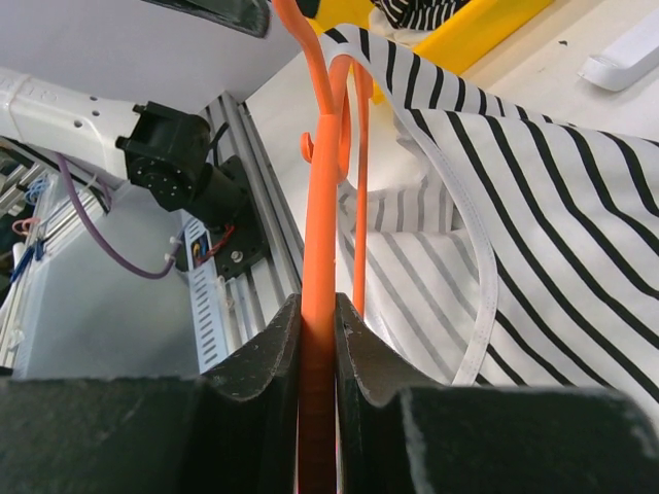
Operator: What's the camera depth reading for the surface at (143,43)?
Robot: 0.615 m
Operator: distance camera the surface at (26,176)
Robot: 1.072 m
Operator: Between the surface at (452,236) and the surface at (271,186), which is nearer the lens?
Robot: the surface at (452,236)
Operator: How far from the camera would you say the surface at (136,432) is?
Robot: 0.031 m
